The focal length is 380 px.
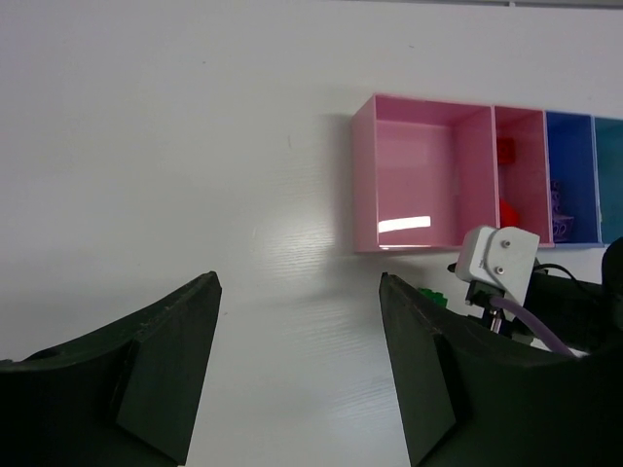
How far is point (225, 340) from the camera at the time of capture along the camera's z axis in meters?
0.409

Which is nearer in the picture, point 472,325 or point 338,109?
point 472,325

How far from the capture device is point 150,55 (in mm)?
411

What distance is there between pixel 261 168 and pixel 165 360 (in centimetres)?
35.2

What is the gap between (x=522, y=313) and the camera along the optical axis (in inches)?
9.94

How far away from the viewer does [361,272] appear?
0.455 m

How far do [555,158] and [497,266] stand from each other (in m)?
0.352

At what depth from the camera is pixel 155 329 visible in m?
0.092

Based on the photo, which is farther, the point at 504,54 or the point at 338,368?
the point at 504,54

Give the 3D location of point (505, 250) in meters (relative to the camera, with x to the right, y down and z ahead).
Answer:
(0.134, 0.012, 0.266)

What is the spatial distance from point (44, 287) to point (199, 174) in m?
0.187

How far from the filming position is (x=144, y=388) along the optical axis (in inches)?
3.39

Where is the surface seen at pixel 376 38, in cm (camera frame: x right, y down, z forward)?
(7.8, -24.9, 48.3)

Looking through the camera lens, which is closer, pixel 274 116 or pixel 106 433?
pixel 106 433

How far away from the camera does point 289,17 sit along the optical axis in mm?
455

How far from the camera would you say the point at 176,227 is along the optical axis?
1.329 ft

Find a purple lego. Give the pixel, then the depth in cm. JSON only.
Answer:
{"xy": [559, 229], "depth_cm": 48.4}

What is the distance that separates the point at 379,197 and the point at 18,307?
1.296 feet
